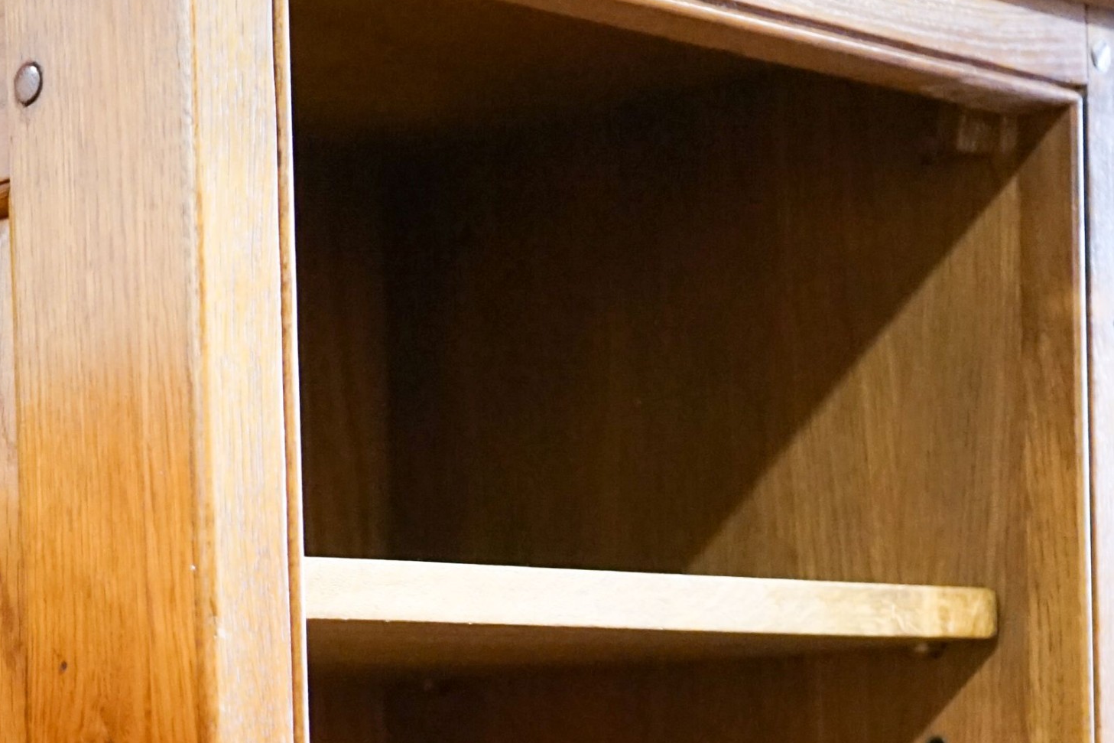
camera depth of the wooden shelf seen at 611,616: 1413 mm
